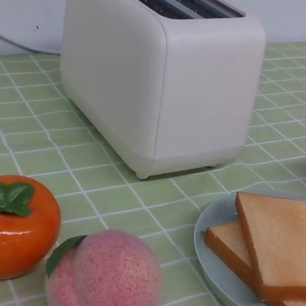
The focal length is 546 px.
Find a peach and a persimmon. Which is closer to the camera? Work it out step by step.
Peach: at (104, 291), depth: about 33.7 cm
Persimmon: at (1, 225), depth: about 37.6 cm
Compare the depths: 33.7 < 37.6
Closer: peach
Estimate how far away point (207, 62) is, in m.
0.48
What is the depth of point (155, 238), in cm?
47.4
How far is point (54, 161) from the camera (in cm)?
55.1
